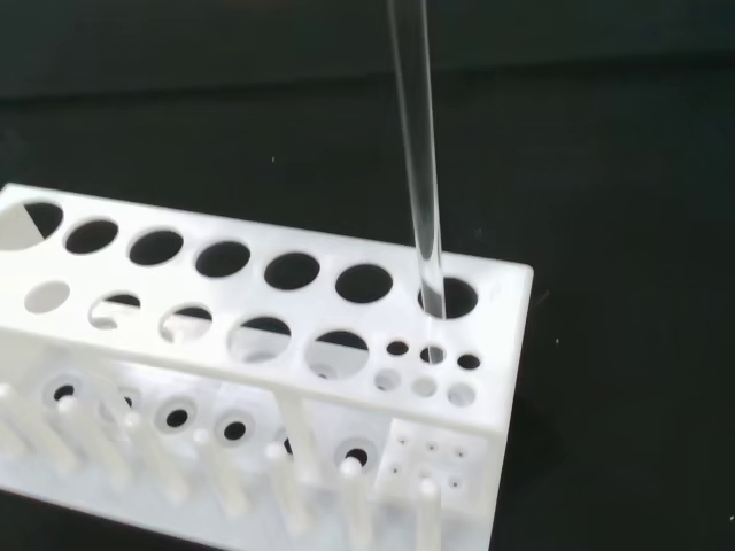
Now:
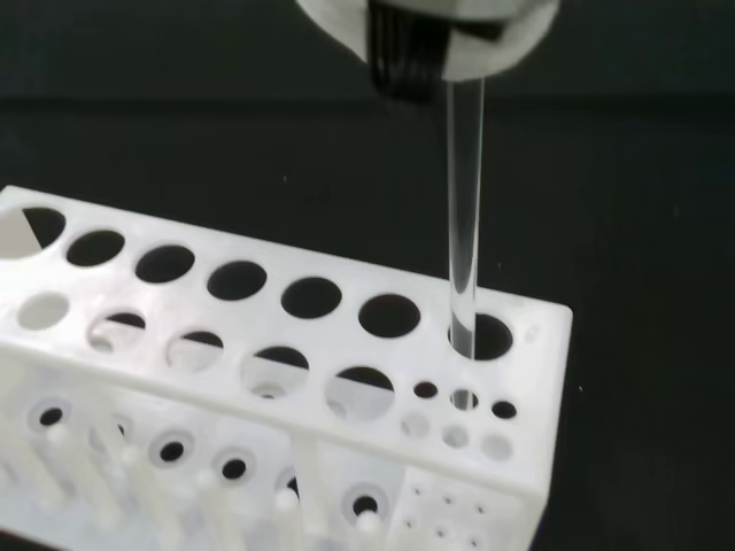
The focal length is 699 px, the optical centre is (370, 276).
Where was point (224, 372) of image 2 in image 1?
[213, 342]
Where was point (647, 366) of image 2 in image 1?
[616, 317]
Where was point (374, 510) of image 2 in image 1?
[361, 459]
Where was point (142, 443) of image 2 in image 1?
[148, 412]
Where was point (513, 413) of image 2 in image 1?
[477, 364]
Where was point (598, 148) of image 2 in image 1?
[572, 110]
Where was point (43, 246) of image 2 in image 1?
[44, 236]
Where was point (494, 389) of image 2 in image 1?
[460, 344]
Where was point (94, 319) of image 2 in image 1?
[95, 301]
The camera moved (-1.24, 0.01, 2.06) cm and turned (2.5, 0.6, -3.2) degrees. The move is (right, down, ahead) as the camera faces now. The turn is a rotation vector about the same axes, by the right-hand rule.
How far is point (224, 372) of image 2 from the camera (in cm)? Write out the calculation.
Same point in image 1: (213, 342)
Lens distortion: small
Without the rotation = (213, 342) rotated by (-2.5, -0.6, 3.2) degrees = (200, 364)
Parallax in x = 200 − 224 = -24 px
Pixels from centre = 200 − 370 = -170 px
Depth = (focal length × move right − pixels from centre × move ahead) ÷ parallax = (699 × (-1.24) − (-170) × 2.06) ÷ (-24) = (-866.76 − (-350.2)) ÷ (-24) = -516.56 ÷ (-24) = 21.5 cm
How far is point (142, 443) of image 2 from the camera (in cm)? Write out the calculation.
Same point in image 1: (148, 412)
Lens distortion: small
Without the rotation = (148, 412) rotated by (-2.5, -0.6, 3.2) degrees = (130, 431)
Parallax in x = 130 − 142 = -12 px
Pixels from centre = 130 − 370 = -240 px
Depth = (focal length × move right − pixels from centre × move ahead) ÷ parallax = (699 × (-1.24) − (-240) × 2.06) ÷ (-12) = (-866.76 − (-494.4)) ÷ (-12) = -372.36 ÷ (-12) = 31.0 cm
